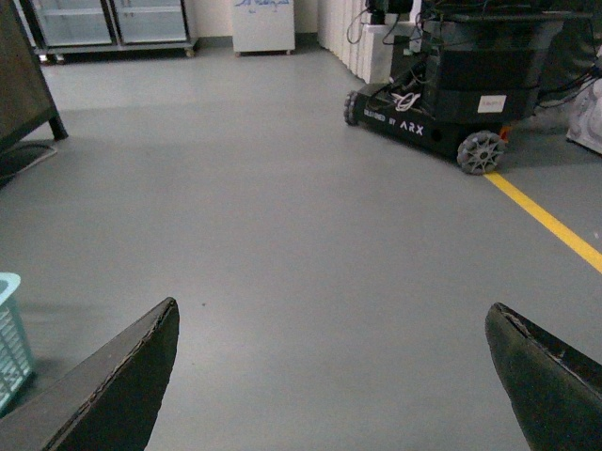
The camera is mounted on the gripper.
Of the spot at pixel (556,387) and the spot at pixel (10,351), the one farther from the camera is the spot at pixel (10,351).
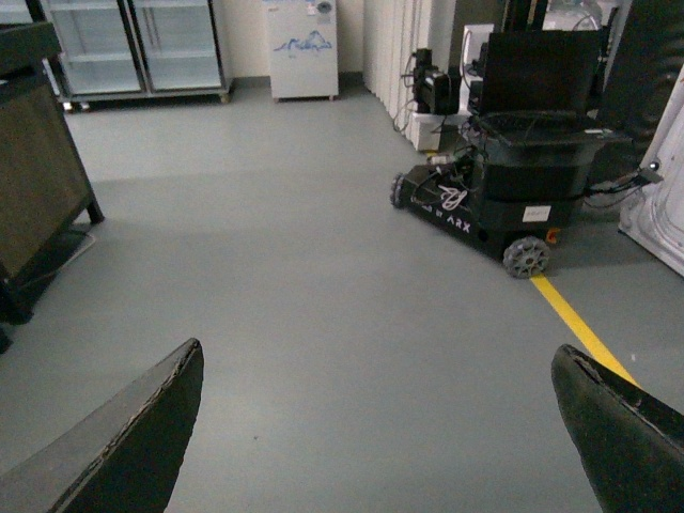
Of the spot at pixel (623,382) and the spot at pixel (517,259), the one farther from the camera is the spot at pixel (517,259).
